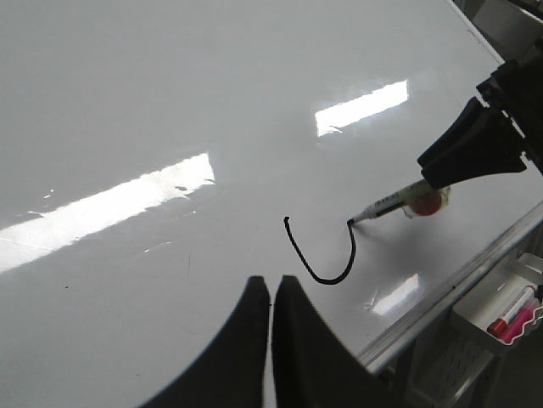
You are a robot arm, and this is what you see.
Along the camera's viewing axis, the point at x=527, y=174 is 590 millimetres out.
The point at x=163, y=212 appears at a camera distance of 309 millimetres.
Depth-wise, of the point at x=142, y=351 and the point at x=339, y=92, the nearer is the point at x=142, y=351.
Of the point at x=153, y=85 and the point at x=120, y=203, the more remote from the camera is the point at x=153, y=85.
From the viewpoint of this photo, the point at x=105, y=161 is 307 millimetres away.
